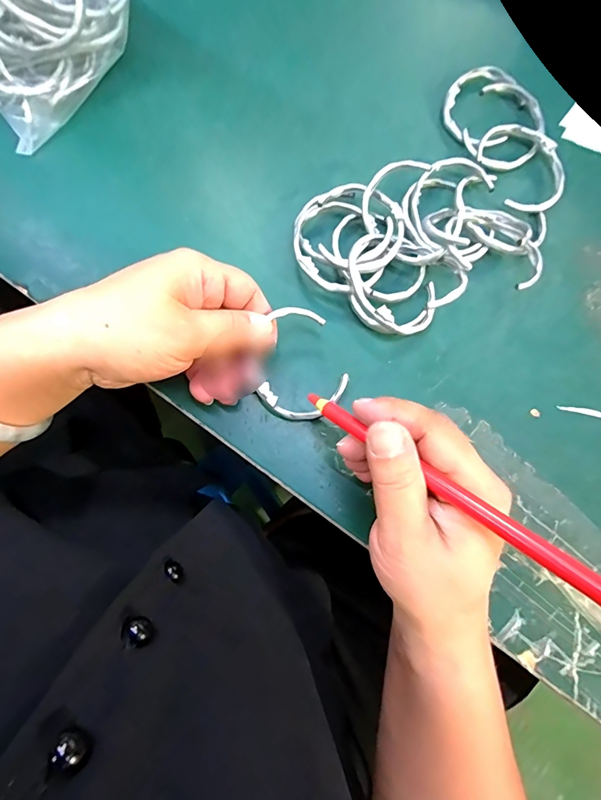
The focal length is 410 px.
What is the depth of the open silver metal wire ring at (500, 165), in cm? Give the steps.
Endpoints: (521, 125), (521, 212)
True size ≈ 6.1 cm
Size in pixels = 212 - 125 = 87 px
Distance = focal length · true size / size in pixels = 410 · 6.1 / 87 = 28.7 cm
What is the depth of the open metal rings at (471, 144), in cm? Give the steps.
Endpoints: (455, 80), (532, 157)
True size ≈ 7.9 cm
Size in pixels = √((532 - 455)² + (157 - 80)²) = 109 px
Distance = focal length · true size / size in pixels = 410 · 7.9 / 109 = 29.7 cm
